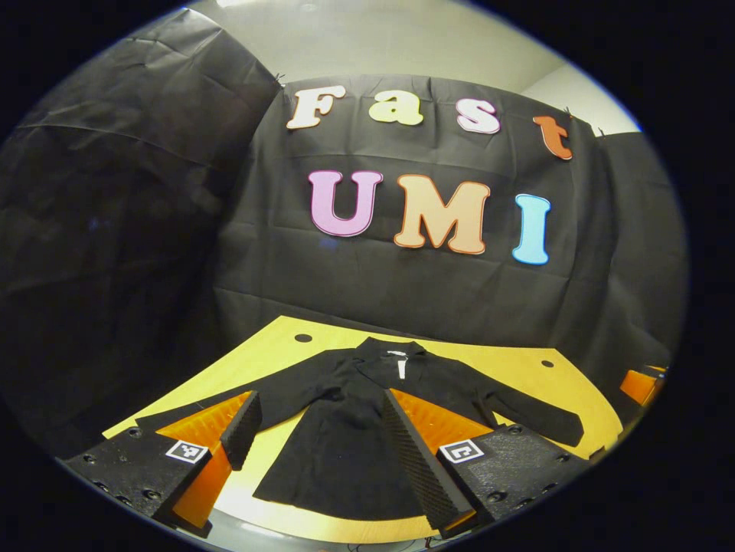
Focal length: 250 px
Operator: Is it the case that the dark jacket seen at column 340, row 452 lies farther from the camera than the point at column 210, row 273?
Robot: No.
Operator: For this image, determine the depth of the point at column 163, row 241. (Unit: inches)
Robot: Close to 20.5 inches.
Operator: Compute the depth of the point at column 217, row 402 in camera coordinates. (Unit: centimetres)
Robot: Close to 30.7 centimetres.
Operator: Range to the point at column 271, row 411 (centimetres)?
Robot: The point at column 271, row 411 sits about 32.9 centimetres away.
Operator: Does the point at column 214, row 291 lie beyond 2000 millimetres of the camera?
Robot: No.
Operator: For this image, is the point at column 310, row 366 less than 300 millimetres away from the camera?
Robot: No.
